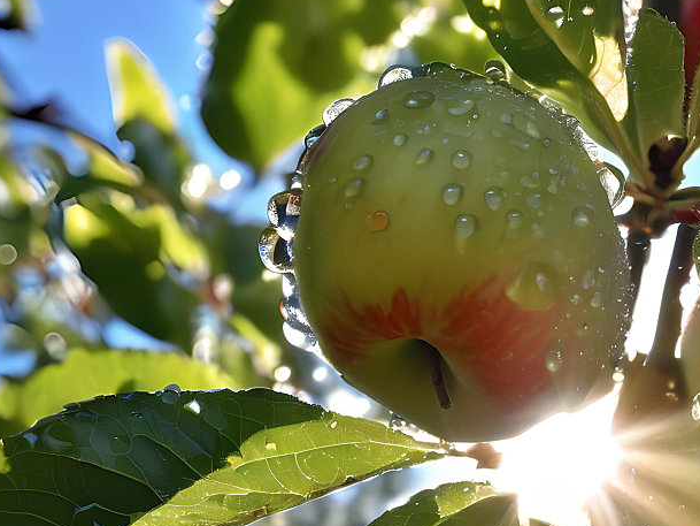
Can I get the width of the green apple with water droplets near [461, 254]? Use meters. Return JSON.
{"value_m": 0.063}
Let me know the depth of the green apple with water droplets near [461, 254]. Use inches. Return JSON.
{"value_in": 7.3}
